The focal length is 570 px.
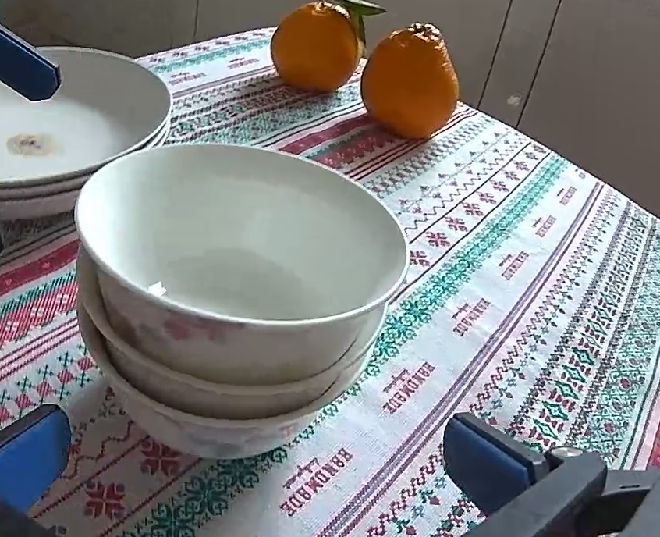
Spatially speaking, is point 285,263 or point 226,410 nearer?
point 226,410

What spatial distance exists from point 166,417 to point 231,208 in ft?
0.31

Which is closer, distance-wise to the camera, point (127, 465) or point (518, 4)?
point (127, 465)

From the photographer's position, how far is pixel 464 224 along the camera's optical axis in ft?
1.30

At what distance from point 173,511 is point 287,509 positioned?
0.04 m

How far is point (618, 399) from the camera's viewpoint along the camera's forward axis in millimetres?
302

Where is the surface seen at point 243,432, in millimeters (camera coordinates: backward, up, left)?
(-177, -52, 27)

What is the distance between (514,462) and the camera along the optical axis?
0.10 meters

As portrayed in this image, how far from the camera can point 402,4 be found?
1.09 metres

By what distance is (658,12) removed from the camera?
83.0cm

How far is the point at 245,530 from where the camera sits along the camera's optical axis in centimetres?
20.0

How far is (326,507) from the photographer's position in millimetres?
216

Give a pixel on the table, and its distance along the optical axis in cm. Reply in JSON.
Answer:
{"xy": [551, 252], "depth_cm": 39.9}

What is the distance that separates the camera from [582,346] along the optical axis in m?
0.33

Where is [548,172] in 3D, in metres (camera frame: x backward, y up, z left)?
(-0.497, 0.086, -0.199)

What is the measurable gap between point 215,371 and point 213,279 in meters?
0.07

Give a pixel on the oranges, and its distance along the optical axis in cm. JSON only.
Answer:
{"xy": [410, 85], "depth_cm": 43.9}

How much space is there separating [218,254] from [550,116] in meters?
0.98

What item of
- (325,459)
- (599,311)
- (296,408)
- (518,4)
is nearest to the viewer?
(296,408)
